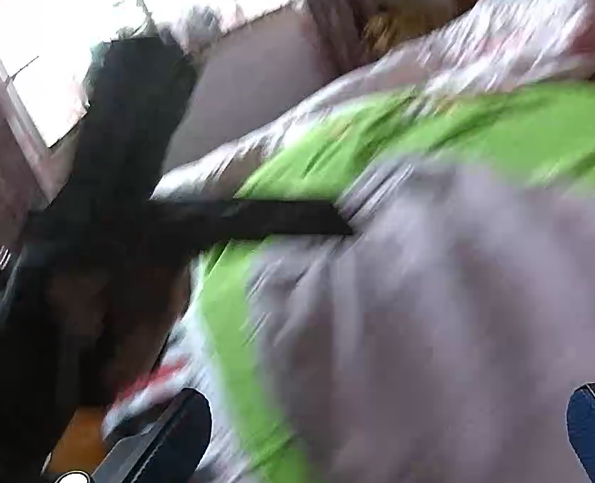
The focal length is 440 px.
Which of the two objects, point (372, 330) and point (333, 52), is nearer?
point (372, 330)

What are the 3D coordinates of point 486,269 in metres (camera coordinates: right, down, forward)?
(0.111, 0.016, 0.245)

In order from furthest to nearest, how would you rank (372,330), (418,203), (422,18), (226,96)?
1. (226,96)
2. (422,18)
3. (418,203)
4. (372,330)

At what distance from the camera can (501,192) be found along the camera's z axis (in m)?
0.30

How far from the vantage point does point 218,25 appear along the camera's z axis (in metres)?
2.26

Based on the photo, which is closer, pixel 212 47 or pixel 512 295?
pixel 512 295

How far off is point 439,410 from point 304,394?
9.0 centimetres

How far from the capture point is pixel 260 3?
7.500ft

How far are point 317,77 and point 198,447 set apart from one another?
243.6 cm

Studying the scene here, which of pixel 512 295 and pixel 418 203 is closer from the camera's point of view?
pixel 512 295

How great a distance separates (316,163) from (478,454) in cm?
55.2

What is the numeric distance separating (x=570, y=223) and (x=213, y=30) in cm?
241.4

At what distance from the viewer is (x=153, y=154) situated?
0.612 ft

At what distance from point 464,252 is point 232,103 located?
2184 millimetres

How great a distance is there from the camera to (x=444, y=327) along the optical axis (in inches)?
9.15

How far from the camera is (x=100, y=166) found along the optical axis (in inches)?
6.85

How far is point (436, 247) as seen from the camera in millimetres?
281

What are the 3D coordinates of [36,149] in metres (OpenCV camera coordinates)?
(-1.422, -0.500, 2.044)

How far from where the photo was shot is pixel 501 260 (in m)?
0.25

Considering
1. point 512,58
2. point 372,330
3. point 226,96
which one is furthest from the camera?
point 226,96

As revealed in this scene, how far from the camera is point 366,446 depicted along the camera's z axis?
0.656 feet

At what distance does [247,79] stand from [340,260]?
2.15 meters

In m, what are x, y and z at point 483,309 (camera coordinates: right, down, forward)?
(0.101, 0.037, 0.226)
